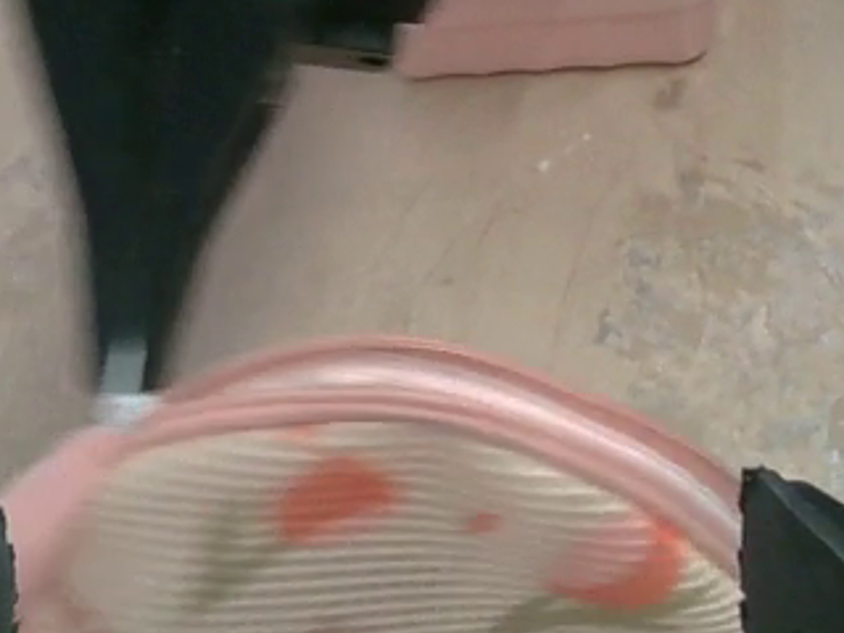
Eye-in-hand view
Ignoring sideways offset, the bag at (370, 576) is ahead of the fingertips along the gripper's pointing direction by 6.1 cm.
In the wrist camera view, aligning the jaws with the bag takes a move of 0.1 cm to the right and 6.7 cm down.
